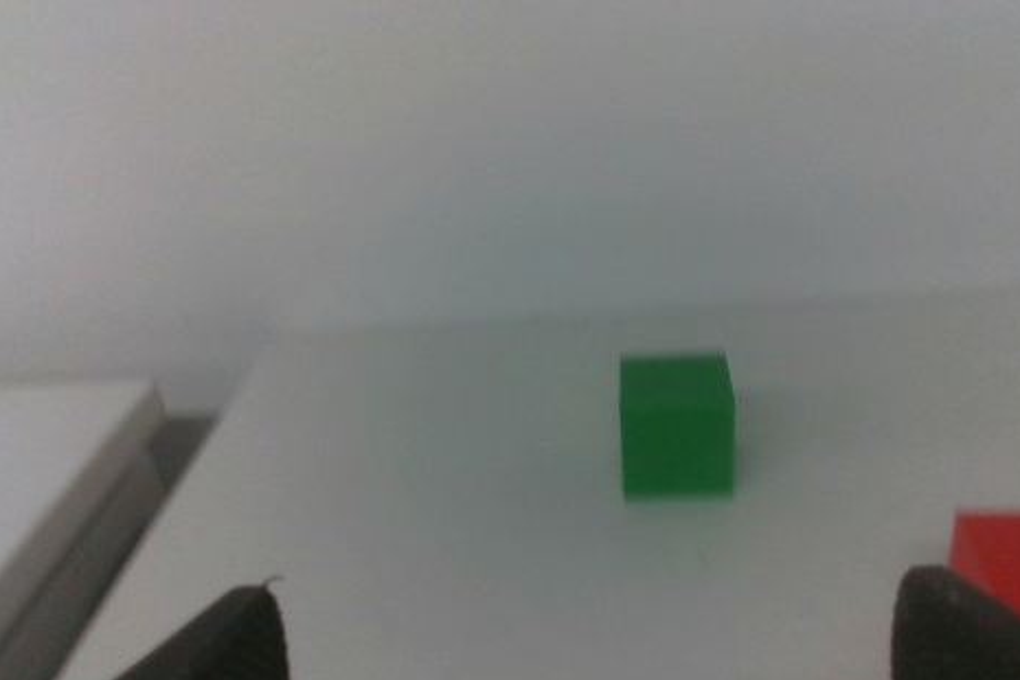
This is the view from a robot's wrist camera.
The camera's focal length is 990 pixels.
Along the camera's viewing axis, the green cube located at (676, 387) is 18 in out.
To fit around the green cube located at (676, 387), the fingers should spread 2 in.
